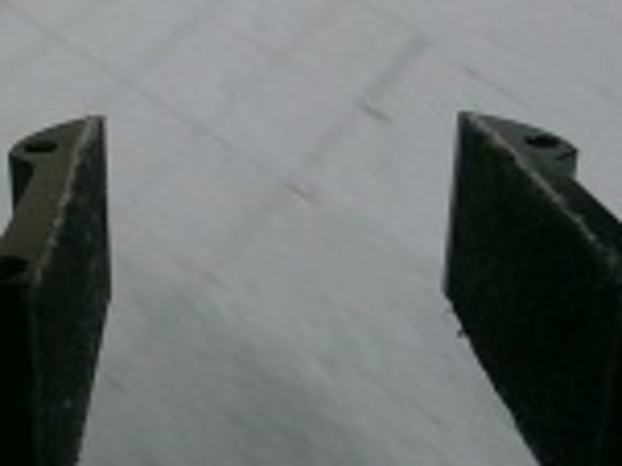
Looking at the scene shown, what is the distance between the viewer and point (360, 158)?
0.549 feet

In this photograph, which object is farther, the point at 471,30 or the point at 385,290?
the point at 471,30

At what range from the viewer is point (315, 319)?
148 millimetres

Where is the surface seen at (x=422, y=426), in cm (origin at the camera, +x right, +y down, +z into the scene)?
(1.6, 2.9, 14.1)

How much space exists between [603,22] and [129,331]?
119 millimetres

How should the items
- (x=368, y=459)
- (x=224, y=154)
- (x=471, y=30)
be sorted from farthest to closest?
1. (x=471, y=30)
2. (x=224, y=154)
3. (x=368, y=459)

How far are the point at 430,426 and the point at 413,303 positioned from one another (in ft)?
0.068

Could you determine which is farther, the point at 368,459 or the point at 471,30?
the point at 471,30

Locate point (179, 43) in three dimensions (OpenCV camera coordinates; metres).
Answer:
(-0.027, -0.039, 0.179)

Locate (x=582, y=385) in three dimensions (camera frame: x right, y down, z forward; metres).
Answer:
(0.022, 0.013, 0.081)

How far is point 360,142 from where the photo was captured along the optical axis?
0.555 ft

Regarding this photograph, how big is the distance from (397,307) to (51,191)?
0.079 meters

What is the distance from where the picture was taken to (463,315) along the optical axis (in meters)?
0.110

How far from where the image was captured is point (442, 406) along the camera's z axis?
143mm

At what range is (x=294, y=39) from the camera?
7.18 inches

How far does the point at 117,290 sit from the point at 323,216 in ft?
0.126

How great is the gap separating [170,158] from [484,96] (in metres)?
0.063

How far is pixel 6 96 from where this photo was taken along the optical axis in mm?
167

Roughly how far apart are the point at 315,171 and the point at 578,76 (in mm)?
59

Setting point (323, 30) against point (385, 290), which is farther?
point (323, 30)

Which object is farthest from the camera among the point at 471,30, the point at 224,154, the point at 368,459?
the point at 471,30

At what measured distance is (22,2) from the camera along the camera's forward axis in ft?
0.594

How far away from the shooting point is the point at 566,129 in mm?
176
